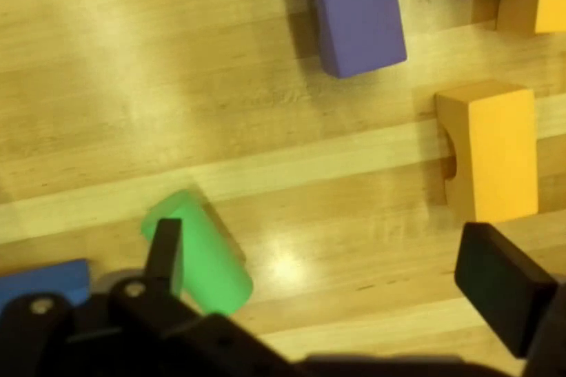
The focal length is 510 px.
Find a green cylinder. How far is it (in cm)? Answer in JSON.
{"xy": [218, 285], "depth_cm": 30.2}
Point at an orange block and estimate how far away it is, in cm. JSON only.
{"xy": [488, 108], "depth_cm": 27.2}
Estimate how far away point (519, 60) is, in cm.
30.5
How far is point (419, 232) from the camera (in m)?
0.339
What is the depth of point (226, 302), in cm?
30.5
